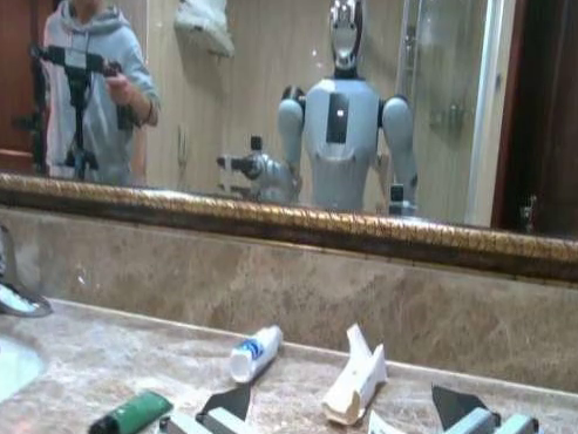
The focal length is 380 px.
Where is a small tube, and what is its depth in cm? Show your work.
Location: (255, 353)
Edge pixels: (245, 342), (267, 364)
Apparent span = sqrt((267 - 245)^2 + (364 - 342)^2) = 31 px
True span ≈ 4.4 cm
Depth = focal length * true span / apparent span = 380 * 4.4 / 31 = 53.9 cm
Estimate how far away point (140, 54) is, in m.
1.45
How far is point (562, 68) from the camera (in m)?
1.18
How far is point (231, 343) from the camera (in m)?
0.63
